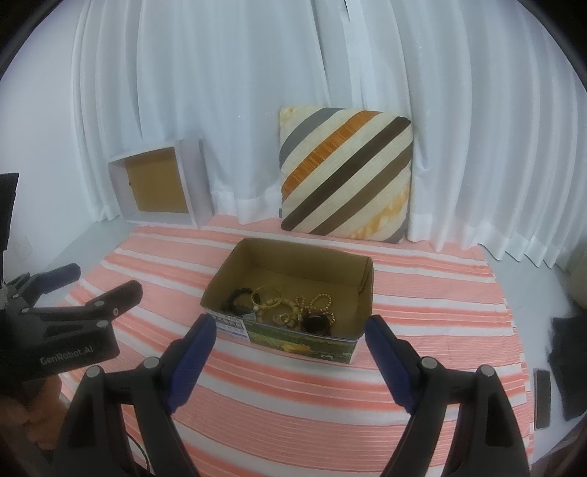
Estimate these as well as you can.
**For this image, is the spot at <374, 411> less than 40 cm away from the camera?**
yes

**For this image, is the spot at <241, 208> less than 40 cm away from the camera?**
no

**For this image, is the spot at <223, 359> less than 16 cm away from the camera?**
no

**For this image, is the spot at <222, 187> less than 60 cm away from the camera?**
no

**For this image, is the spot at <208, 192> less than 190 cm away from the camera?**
yes

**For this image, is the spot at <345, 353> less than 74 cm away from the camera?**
yes

